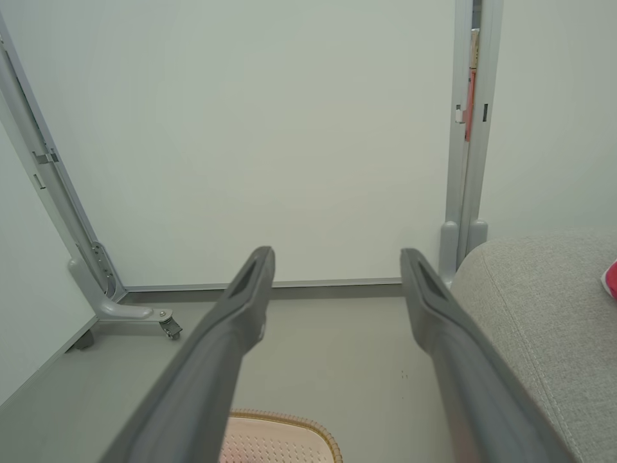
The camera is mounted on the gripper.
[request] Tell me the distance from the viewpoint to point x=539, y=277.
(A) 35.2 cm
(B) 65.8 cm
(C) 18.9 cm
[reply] (A) 35.2 cm
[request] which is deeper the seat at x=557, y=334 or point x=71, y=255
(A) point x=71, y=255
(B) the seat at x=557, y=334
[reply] (A) point x=71, y=255
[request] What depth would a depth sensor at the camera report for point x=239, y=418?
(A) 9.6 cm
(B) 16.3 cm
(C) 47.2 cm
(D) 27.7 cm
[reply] (C) 47.2 cm
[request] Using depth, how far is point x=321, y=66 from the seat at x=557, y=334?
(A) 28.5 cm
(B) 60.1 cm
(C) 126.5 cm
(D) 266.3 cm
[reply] (B) 60.1 cm
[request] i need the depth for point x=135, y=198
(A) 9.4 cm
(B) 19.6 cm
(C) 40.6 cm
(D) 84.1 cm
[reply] (D) 84.1 cm
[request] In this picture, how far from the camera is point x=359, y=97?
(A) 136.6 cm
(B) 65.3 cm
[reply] (B) 65.3 cm
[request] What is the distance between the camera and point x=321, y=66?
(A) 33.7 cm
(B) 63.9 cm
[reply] (B) 63.9 cm
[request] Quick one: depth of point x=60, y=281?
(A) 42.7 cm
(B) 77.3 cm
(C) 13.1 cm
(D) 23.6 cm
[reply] (B) 77.3 cm
